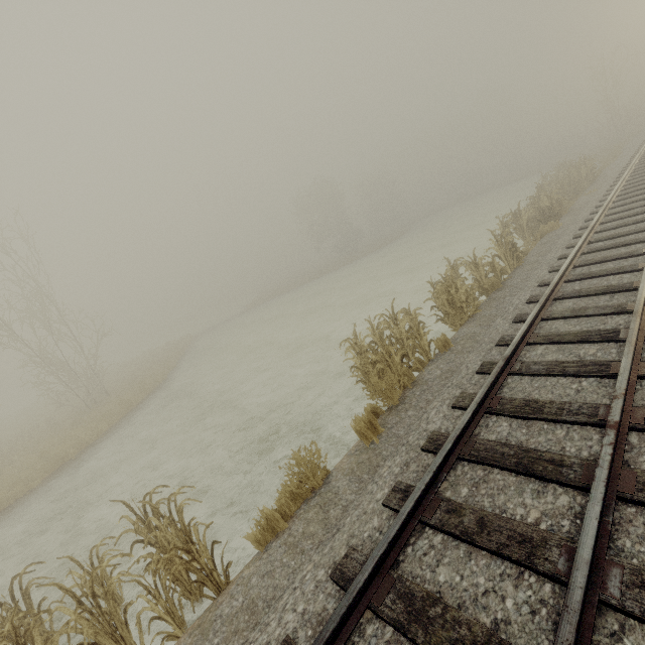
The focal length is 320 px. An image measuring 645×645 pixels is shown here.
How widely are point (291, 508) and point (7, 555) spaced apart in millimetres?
9781

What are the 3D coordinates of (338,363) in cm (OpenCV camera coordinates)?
(58, 150, 1188)

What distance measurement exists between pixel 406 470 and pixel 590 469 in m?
2.01

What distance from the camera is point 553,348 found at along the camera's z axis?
5516 mm

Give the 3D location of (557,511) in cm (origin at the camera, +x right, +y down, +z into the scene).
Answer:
(227, 182, 311)

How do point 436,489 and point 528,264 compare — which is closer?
point 436,489

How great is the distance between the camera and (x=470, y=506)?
347cm

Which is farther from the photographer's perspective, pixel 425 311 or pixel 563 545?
pixel 425 311

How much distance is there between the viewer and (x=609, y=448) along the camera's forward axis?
3.21m

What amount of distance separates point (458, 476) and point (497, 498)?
1.73ft

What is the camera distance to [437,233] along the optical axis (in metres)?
33.9

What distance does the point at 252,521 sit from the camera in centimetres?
617

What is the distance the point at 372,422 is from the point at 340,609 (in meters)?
3.00

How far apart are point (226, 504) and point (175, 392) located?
12413 mm

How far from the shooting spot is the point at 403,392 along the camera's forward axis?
6730 millimetres

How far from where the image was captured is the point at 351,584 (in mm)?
3244

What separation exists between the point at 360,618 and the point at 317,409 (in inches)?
248

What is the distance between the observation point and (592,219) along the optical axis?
1141 cm

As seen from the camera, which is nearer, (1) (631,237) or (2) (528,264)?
(1) (631,237)

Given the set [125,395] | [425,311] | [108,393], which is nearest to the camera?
[425,311]

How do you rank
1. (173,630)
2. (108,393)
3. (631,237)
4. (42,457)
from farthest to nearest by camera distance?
(108,393) > (42,457) > (631,237) > (173,630)
